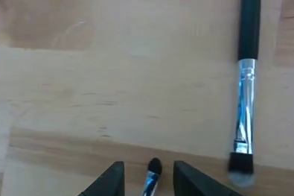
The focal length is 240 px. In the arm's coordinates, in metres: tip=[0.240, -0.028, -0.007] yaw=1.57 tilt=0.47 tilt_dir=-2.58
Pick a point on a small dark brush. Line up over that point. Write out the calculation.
Small dark brush: pixel (147, 195)
Spot straight below the gripper: (156, 172)
Error right in the image: about -0.004 m
Error up in the image: about -0.011 m
Image right, in the arm's axes = (cos(yaw), sin(yaw)) = (cos(1.57), sin(1.57)) = (0.001, 1.000)
Image up, in the arm's axes = (-sin(yaw), cos(yaw)) = (-1.000, 0.001)
Move = error right * image right + error up * image up = -0.004 * (0.001, 1.000) + (-0.011) * (-1.000, 0.001) = (0.011, -0.004) m
Goal = tip + move = (0.240, -0.028) + (0.011, -0.004) = (0.251, -0.032) m
Distance to move = sqrt(0.011^2 + (-0.004)^2) = 0.012 m
Lined up before moving (within 0.02 m)? 0.012 < 0.02, so yes
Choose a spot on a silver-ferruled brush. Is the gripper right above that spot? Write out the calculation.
Silver-ferruled brush: pixel (242, 112)
Spot straight below the gripper: (156, 172)
Error right in the image: about 0.039 m
Error up in the image: about 0.028 m
Image right, in the arm's axes = (cos(yaw), sin(yaw)) = (cos(1.57), sin(1.57)) = (0.001, 1.000)
Image up, in the arm's axes = (-sin(yaw), cos(yaw)) = (-1.000, 0.001)
Move = error right * image right + error up * image up = 0.039 * (0.001, 1.000) + 0.028 * (-1.000, 0.001) = (-0.028, 0.039) m
Goal = tip + move = (0.240, -0.028) + (-0.028, 0.039) = (0.212, 0.011) m
Distance to move = sqrt((-0.028)^2 + 0.039^2) = 0.048 m
Lined up (within 0.02 m)? 0.048 >= 0.02, so no
